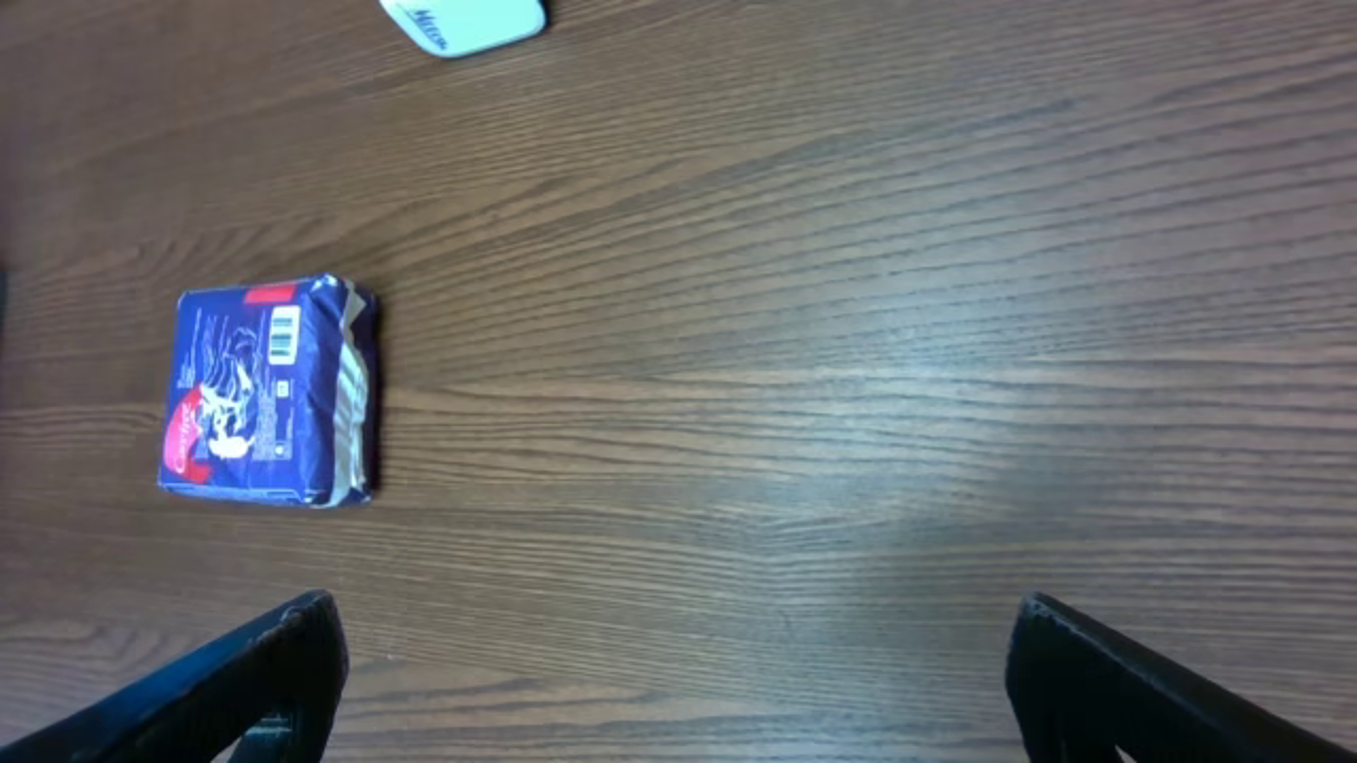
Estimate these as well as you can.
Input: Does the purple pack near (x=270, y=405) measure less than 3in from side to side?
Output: No.
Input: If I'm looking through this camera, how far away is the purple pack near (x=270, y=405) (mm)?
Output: 388
